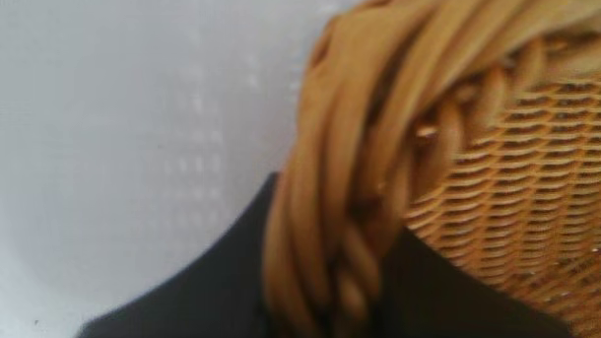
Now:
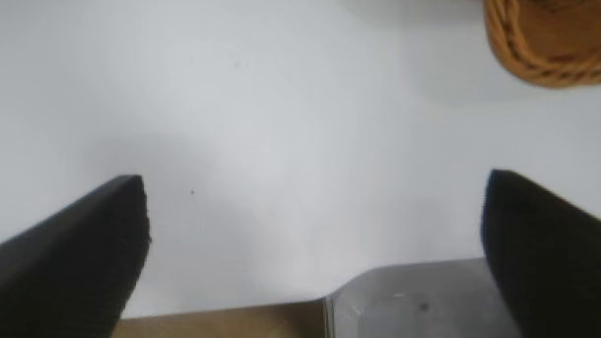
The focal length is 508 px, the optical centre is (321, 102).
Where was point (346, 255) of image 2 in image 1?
out of view
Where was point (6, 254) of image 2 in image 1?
on the gripper
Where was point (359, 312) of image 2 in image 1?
out of view
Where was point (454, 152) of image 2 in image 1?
out of view
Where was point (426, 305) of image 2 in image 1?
out of view
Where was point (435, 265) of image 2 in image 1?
out of view
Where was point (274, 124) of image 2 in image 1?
out of view
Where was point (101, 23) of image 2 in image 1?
out of view
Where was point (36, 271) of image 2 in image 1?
on the gripper
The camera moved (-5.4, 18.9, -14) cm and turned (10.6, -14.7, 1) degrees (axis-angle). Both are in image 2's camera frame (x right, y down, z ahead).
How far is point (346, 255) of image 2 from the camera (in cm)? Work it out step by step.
In image 1: out of view, so can't triangulate
Depth by eye ≈ 35.8 cm
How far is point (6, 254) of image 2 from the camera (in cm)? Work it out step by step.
In image 1: it moves with the camera, so can't triangulate
Depth by eye ≈ 8.3 cm
